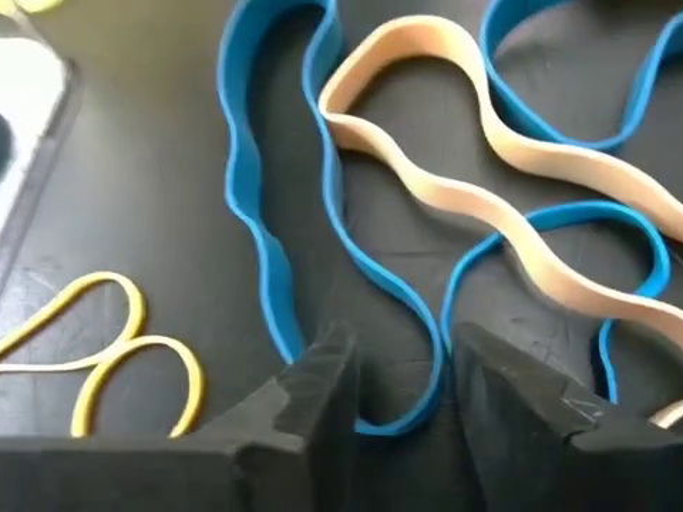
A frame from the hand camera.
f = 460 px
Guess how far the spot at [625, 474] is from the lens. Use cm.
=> 4.2 centimeters
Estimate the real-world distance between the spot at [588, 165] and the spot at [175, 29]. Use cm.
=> 15.7 centimeters
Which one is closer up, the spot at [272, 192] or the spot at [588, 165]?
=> the spot at [588, 165]
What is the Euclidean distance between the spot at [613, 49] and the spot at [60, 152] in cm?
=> 18.8 centimeters
